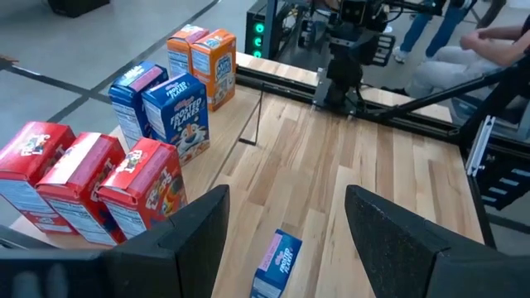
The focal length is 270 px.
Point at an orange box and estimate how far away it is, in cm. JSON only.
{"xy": [214, 48], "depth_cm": 42.5}
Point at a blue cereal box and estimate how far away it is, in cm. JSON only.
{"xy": [273, 272], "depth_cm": 34.4}
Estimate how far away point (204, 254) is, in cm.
7.5
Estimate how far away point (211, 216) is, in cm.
8.0
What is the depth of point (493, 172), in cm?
76.0
